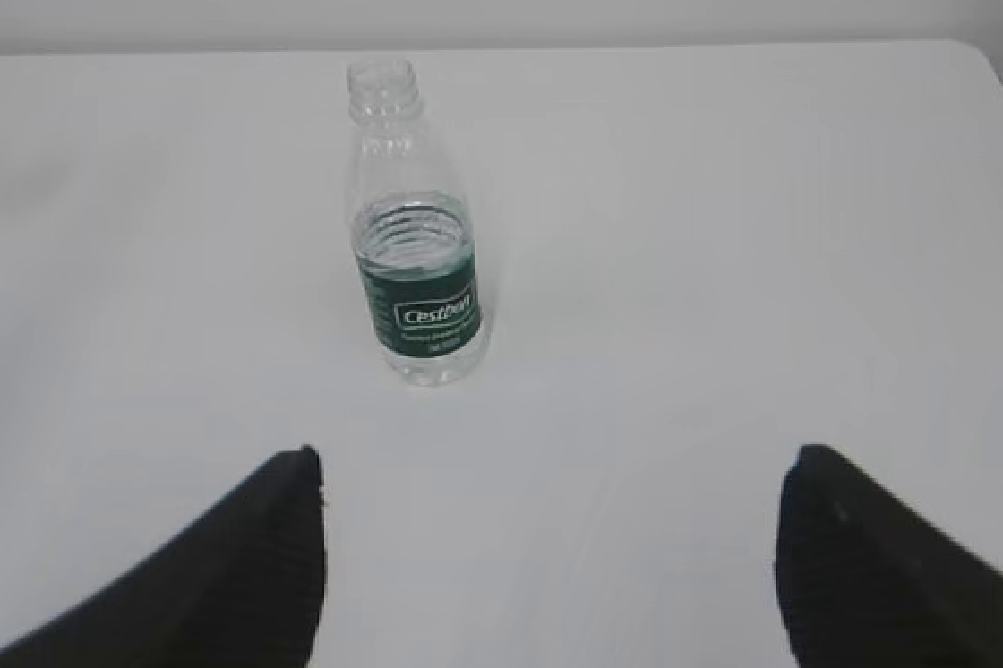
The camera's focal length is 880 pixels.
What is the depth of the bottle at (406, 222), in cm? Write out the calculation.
Physical size: about 5.7 cm
Edges: (349, 232), (469, 211)
Size in the image = sqrt((469 - 349)^2 + (232 - 211)^2) = 122 px
Distance = focal length * physical size / size in the image = 880 * 5.7 / 122 = 41.1 cm
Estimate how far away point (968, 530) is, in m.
0.400
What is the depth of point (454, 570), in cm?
39.7
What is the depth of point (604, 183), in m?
0.597
